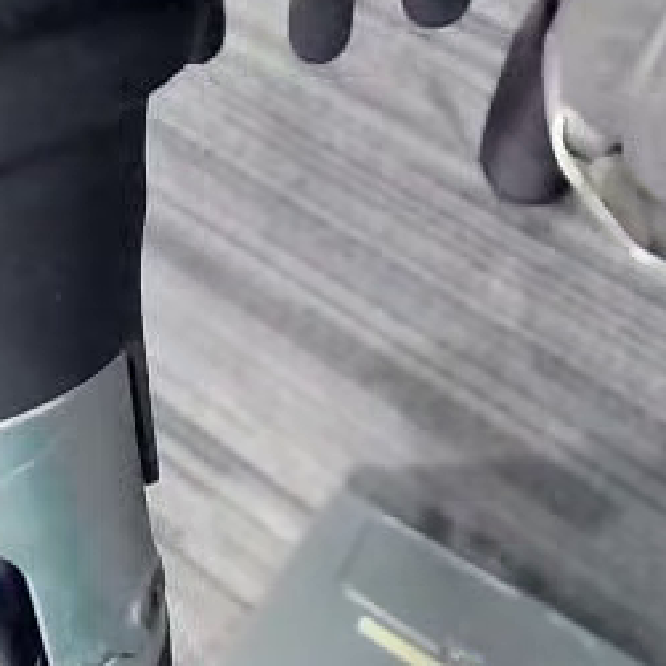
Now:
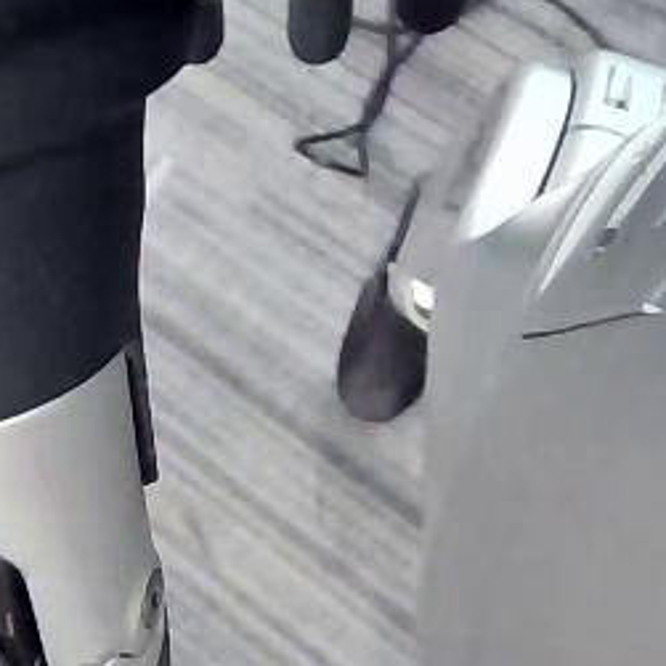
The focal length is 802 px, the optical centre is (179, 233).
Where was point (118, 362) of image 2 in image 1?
on the gripper
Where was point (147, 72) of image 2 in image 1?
on the gripper
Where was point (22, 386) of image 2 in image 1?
on the gripper
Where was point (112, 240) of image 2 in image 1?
on the gripper
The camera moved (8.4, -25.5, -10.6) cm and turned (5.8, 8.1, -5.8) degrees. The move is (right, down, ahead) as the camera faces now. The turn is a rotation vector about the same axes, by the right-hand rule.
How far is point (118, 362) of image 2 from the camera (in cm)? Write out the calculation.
In image 1: it moves with the camera, so can't triangulate
Estimated depth: about 7.0 cm
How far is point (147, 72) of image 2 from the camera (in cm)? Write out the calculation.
In image 1: it moves with the camera, so can't triangulate
Estimated depth: about 5.9 cm
